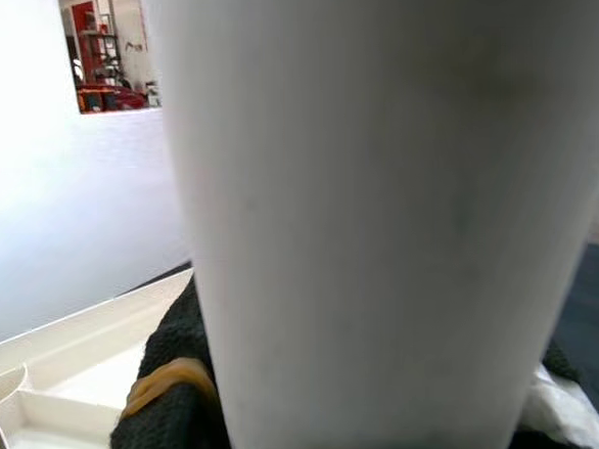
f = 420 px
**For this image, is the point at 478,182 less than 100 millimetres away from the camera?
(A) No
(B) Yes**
B

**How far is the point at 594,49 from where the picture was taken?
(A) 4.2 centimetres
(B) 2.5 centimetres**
A

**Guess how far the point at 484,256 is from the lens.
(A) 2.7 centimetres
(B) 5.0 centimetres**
B

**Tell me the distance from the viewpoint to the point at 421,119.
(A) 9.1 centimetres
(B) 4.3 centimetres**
B

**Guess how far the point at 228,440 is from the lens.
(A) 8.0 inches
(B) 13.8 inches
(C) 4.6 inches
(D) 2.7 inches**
D

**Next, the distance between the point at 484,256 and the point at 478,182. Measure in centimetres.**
1.0 centimetres

